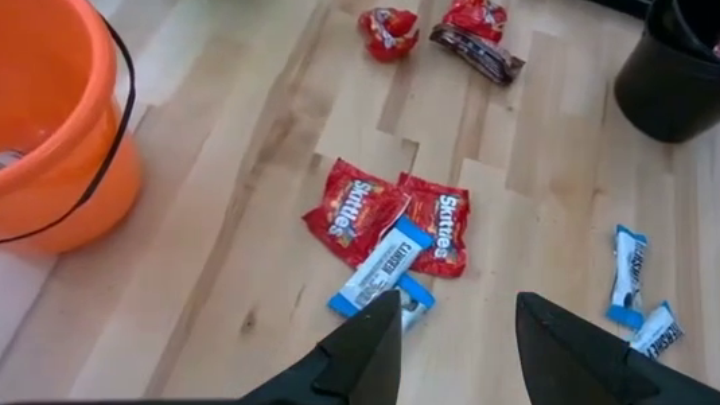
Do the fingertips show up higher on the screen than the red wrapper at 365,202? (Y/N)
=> N
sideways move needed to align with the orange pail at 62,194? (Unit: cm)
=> Left: 20.5 cm
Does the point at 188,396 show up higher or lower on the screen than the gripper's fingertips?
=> Lower
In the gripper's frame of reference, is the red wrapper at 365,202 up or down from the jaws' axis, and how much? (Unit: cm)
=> Down: 4.2 cm
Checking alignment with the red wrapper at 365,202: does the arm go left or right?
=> Left
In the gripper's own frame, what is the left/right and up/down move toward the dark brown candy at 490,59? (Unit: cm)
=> Right: 5.9 cm, up: 7.1 cm
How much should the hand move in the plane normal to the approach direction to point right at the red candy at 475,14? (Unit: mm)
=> Right: 45 mm, up: 117 mm
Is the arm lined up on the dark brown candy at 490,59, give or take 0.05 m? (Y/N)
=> N
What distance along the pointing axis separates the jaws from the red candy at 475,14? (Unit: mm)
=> 409 mm
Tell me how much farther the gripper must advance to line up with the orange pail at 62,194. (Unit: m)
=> 0.129 m
